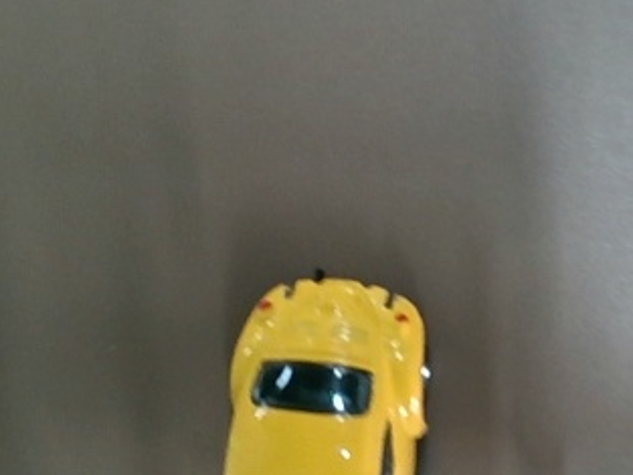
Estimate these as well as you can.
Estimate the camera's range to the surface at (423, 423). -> 19.2 cm
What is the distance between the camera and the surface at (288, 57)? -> 19.9 cm
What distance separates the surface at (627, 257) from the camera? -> 18.1 cm
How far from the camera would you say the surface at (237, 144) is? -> 20.4 cm
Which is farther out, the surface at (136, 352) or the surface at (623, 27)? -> the surface at (136, 352)
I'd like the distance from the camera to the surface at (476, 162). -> 18.9 cm
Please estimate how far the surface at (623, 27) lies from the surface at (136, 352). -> 14.8 cm
